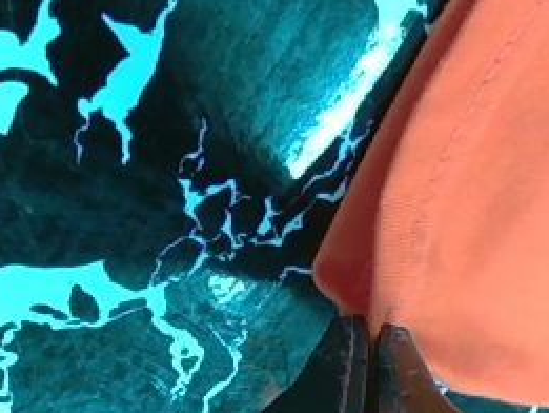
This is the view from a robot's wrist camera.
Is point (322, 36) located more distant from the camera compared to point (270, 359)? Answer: no
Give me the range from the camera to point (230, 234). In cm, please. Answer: 14.3 cm
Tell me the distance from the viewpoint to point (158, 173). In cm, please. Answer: 13.2 cm
